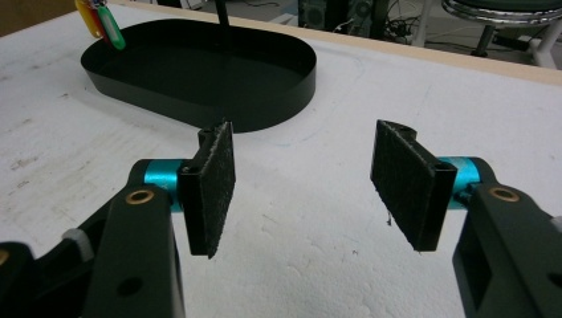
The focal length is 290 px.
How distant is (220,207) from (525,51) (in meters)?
2.09

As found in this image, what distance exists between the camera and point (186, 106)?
259 millimetres

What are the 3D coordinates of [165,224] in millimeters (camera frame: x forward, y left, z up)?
(67, 27, -15)

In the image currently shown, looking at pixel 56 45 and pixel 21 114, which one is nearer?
pixel 21 114

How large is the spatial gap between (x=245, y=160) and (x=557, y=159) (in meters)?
0.24

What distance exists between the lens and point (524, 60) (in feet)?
4.92

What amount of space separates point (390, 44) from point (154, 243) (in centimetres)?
40.8

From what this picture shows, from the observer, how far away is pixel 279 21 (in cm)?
179.6

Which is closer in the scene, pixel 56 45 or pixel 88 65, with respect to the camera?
pixel 88 65

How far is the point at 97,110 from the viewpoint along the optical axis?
310 mm

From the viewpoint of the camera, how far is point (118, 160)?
0.822 feet

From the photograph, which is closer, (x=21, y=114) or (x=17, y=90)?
(x=21, y=114)

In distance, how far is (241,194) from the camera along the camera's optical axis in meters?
0.21

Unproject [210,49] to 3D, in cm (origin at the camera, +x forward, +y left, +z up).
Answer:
(39.2, 9.6, 14.9)

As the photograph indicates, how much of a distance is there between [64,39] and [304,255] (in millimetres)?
540

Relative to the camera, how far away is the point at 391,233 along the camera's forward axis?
7.21 inches

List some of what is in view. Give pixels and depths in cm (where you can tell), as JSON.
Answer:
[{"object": "tray", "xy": [265, 105], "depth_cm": 24.9}, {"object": "tags", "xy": [105, 23]}]

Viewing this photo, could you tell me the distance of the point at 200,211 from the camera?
0.276 ft
